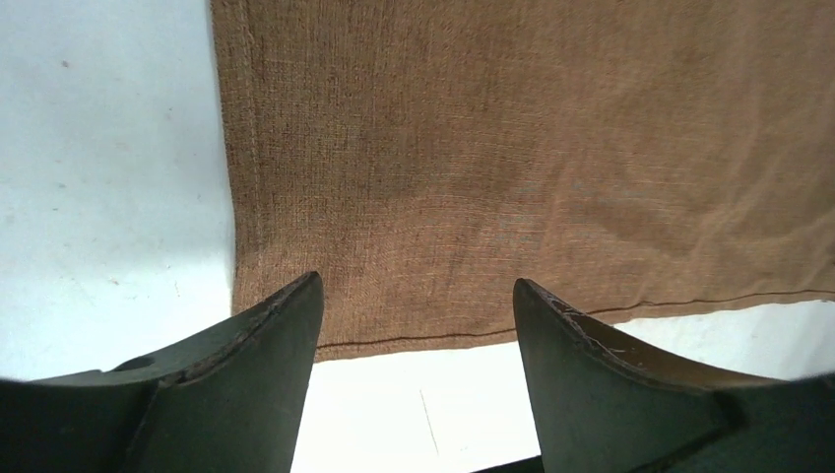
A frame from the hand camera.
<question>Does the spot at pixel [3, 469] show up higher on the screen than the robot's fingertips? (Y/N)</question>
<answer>N</answer>
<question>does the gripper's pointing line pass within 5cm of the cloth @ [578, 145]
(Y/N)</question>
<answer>N</answer>
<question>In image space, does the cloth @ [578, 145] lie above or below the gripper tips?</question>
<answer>above</answer>
